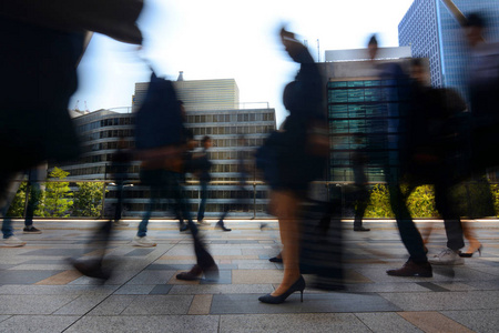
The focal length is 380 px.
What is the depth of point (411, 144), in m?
1.44
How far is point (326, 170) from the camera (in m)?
1.88
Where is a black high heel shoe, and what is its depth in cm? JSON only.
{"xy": [285, 294], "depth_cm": 219.6}
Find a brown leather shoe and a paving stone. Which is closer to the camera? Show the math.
Brown leather shoe: at (413, 270), depth ≈ 287.3 cm
Paving stone: at (299, 306), depth ≈ 214.9 cm
Depths: 214.9 < 287.3
Answer: paving stone
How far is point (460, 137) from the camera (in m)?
1.34
